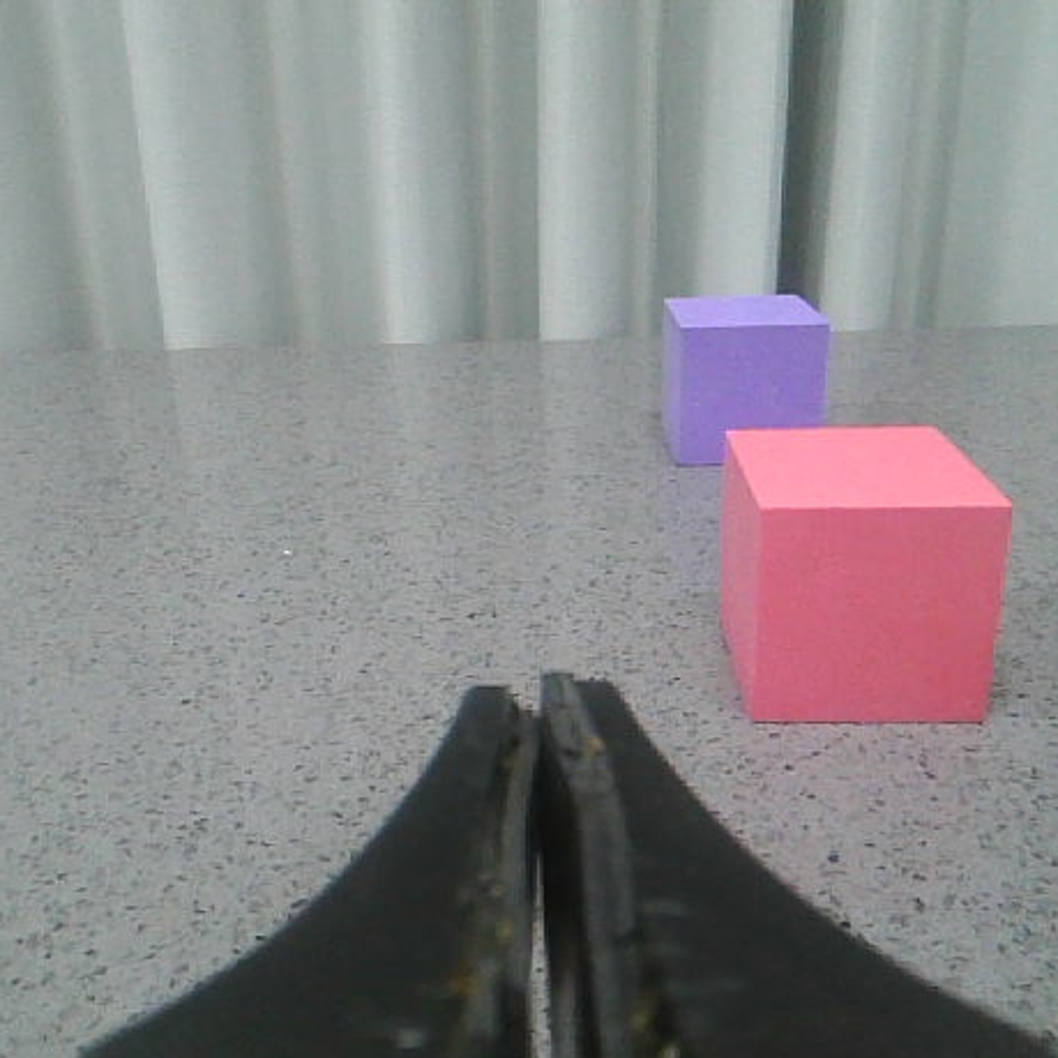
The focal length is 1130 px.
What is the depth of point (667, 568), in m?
0.385
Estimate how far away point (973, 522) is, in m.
0.273
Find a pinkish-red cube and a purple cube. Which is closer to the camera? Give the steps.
Pinkish-red cube: at (863, 531), depth ≈ 27.5 cm
Purple cube: at (745, 356), depth ≈ 46.3 cm
Comparison: 27.5 < 46.3
Closer to the camera: pinkish-red cube
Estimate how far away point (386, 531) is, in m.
0.422
